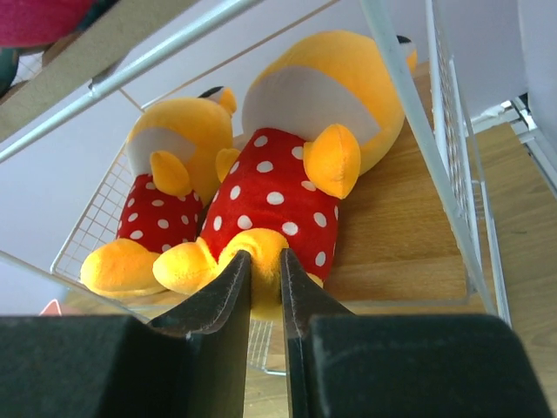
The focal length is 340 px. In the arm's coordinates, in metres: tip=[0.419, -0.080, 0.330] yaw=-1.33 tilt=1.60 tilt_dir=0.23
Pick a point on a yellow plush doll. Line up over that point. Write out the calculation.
Yellow plush doll: at (324, 115)
Spot straight below the gripper: (266, 256)
Error right in the picture: about 0.039 m
Error up in the picture: about 0.067 m
Picture right, in the arm's axes = (cos(yaw), sin(yaw)) = (cos(-1.33), sin(-1.33)) = (0.238, -0.971)
Picture up, in the arm's axes = (-sin(yaw), cos(yaw)) = (0.971, 0.238)
Move = error right * picture right + error up * picture up = 0.039 * (0.238, -0.971) + 0.067 * (0.971, 0.238) = (0.074, -0.022) m
New position = tip + move = (0.419, -0.080) + (0.074, -0.022) = (0.493, -0.102) m
Length of the move = sqrt(0.074^2 + (-0.022)^2) = 0.077 m
Lined up already (within 0.02 m)? 0.077 >= 0.02, so no
